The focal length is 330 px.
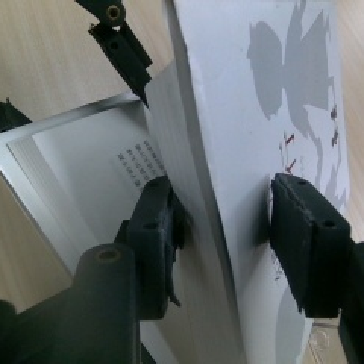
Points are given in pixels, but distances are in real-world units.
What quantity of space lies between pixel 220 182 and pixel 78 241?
7.0cm

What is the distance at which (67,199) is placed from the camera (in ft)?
0.43

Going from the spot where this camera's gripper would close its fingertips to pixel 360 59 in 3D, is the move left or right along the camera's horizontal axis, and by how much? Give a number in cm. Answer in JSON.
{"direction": "right", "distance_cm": 19.3}

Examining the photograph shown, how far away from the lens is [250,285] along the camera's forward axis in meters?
0.10

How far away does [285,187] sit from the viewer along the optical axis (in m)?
0.09

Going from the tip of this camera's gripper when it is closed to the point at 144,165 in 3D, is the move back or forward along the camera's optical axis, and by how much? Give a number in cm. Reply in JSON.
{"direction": "forward", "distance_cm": 4.4}

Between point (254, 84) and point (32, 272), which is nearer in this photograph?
point (254, 84)

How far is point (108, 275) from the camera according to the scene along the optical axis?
0.06 m

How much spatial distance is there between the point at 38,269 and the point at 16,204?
0.140 feet

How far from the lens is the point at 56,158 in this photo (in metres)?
0.13

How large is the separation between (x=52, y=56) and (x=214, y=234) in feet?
0.70

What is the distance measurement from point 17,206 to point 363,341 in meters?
0.20

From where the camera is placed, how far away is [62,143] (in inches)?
5.34

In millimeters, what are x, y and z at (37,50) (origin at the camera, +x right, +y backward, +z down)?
(-103, -239, -94)

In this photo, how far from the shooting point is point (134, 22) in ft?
0.90

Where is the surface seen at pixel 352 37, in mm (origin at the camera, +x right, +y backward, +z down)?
(201, -377, -171)

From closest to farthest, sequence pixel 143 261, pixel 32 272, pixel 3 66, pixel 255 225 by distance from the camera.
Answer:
1. pixel 143 261
2. pixel 255 225
3. pixel 32 272
4. pixel 3 66

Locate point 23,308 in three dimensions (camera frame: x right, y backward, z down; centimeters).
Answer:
(-9.1, -19.4, 7.3)

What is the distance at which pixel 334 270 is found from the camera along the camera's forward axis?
0.245ft

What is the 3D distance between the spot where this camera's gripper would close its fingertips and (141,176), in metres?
0.05

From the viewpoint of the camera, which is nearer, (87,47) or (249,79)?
(249,79)

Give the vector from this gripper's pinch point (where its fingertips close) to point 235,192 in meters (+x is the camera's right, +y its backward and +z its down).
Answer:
(0.000, 0.025, -0.004)

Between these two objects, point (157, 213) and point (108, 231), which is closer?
point (157, 213)

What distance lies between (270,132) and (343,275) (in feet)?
0.17

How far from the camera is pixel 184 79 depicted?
7.4cm

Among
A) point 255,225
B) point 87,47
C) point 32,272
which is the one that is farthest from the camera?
point 87,47

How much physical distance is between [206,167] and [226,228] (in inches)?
0.67
